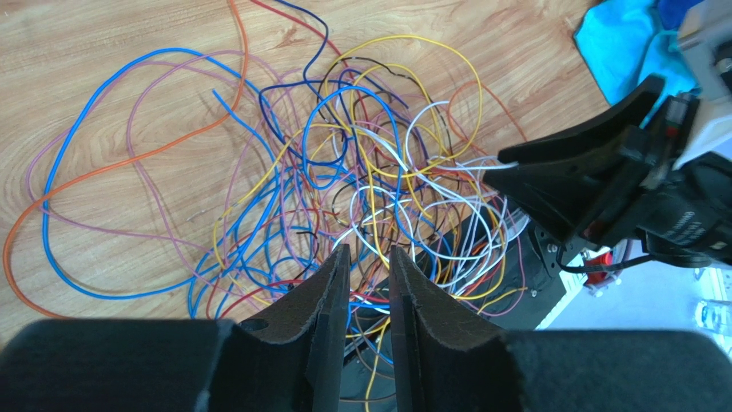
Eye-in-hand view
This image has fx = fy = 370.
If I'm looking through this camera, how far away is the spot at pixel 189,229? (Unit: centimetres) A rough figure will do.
24 centimetres

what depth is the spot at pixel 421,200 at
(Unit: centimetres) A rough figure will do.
33 centimetres

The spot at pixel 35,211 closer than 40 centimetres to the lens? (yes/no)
Yes

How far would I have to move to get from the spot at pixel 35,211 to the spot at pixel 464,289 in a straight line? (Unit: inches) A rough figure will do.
13 inches

